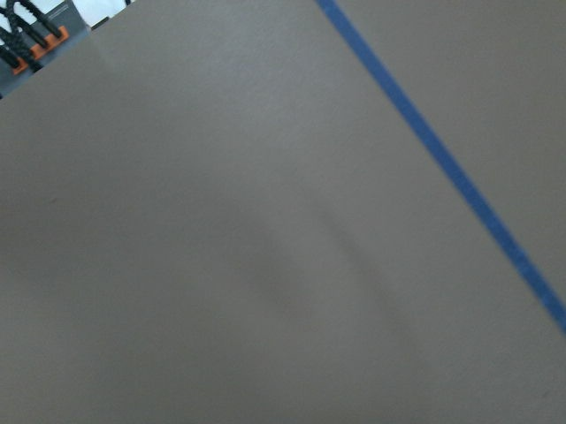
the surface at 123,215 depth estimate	26.1 cm
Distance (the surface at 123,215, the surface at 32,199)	6.2 cm
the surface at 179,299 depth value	25.3 cm
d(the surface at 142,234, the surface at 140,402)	10.2 cm
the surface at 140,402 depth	24.9 cm
